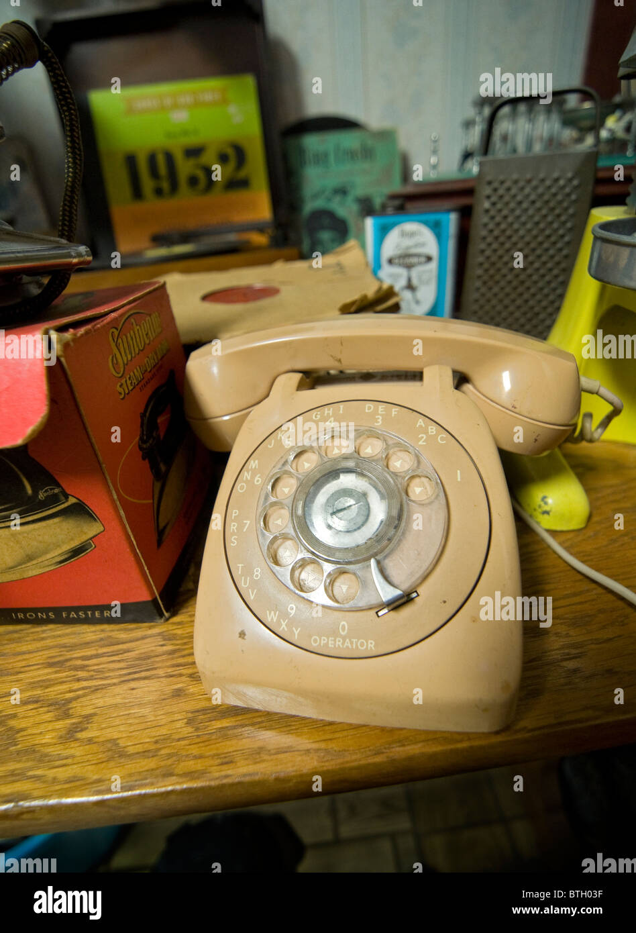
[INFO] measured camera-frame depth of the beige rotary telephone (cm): 30.2
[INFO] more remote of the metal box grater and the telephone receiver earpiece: metal box grater
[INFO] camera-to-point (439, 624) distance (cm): 27.2
